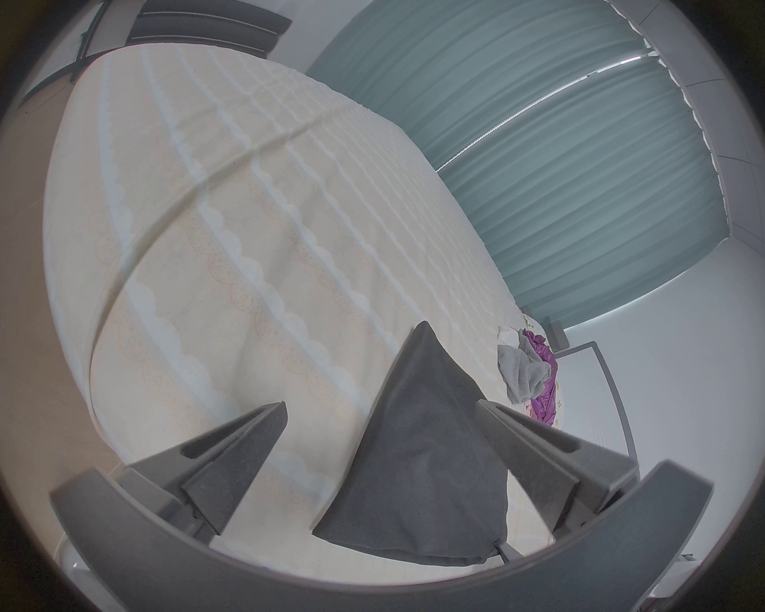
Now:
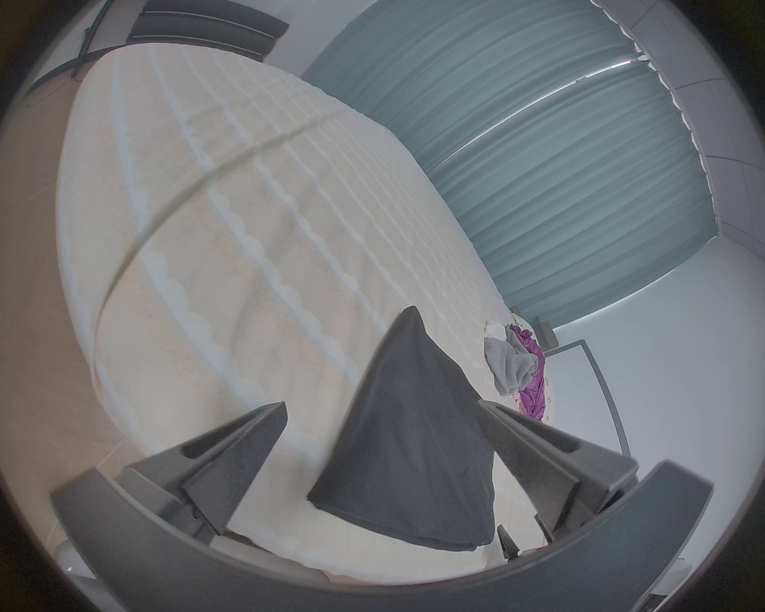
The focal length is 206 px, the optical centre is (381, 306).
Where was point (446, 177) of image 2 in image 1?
[455, 174]
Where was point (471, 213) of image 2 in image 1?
[481, 211]
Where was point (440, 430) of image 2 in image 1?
[454, 454]
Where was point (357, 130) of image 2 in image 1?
[364, 127]
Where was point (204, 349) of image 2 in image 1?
[203, 396]
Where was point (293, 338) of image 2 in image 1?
[299, 374]
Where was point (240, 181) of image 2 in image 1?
[235, 191]
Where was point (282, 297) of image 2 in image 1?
[286, 327]
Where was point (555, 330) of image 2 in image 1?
[566, 331]
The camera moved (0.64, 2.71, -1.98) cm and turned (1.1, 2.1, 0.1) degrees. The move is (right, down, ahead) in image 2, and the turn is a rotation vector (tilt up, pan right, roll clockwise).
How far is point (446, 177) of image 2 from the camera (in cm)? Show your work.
Match in image 1: (455, 174)
Lens distortion: too large to triangulate
Estimated depth ≈ 134.6 cm
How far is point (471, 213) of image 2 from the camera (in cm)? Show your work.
Match in image 1: (481, 211)
Lens distortion: too large to triangulate
Estimated depth ≈ 141.1 cm
